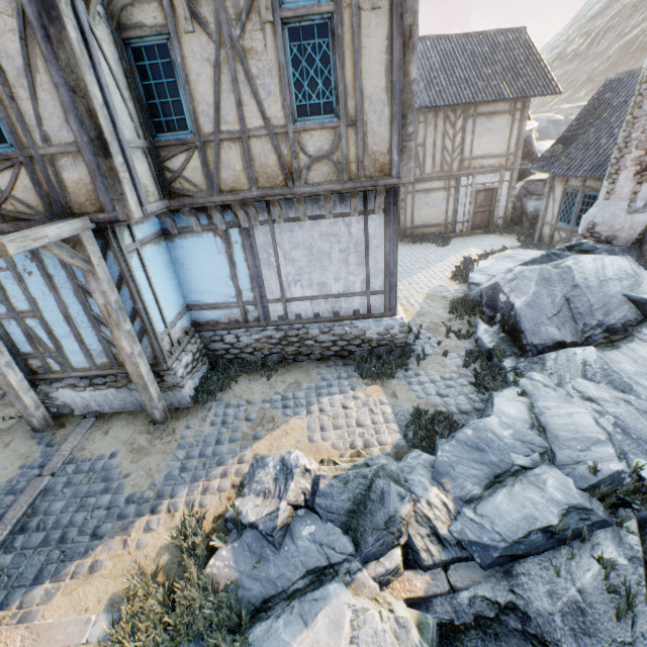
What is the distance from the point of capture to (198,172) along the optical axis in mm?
5801

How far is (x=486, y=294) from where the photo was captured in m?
9.40

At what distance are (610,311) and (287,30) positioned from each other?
8913mm

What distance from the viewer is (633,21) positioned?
73.0 meters

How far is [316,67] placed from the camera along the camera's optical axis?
5070 mm

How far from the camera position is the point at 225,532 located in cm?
464

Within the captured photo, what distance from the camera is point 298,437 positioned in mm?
6062

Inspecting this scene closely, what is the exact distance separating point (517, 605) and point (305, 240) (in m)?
6.43

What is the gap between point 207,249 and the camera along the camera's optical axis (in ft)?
23.2

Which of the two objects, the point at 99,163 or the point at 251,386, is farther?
the point at 251,386

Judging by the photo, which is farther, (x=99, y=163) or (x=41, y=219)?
(x=41, y=219)

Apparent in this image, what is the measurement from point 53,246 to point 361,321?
18.9 ft

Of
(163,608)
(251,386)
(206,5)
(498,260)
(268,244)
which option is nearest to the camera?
(163,608)

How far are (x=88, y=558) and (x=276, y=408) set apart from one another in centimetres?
355

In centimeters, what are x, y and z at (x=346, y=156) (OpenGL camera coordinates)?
(40, 291, -562)

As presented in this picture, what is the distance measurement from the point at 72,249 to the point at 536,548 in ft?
24.4

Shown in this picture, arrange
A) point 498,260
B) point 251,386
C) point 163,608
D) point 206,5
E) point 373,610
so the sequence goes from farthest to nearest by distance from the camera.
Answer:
point 498,260 > point 251,386 > point 206,5 > point 163,608 > point 373,610

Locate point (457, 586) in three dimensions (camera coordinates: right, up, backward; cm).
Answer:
(158, -311, -382)

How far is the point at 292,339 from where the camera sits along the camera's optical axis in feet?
25.9

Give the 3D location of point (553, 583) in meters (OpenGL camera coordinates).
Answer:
(2.55, -2.89, -3.59)

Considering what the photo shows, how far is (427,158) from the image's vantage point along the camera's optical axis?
15.3m

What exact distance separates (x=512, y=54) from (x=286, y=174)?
16393 mm

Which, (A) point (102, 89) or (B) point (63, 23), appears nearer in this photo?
(B) point (63, 23)
